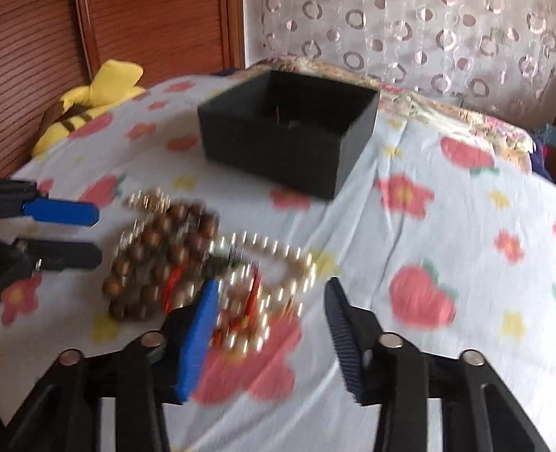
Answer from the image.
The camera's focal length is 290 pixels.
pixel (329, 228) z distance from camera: 20 cm
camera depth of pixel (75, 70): 63 cm
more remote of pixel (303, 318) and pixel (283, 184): pixel (283, 184)
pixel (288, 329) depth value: 15 cm
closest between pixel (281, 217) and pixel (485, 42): pixel (281, 217)
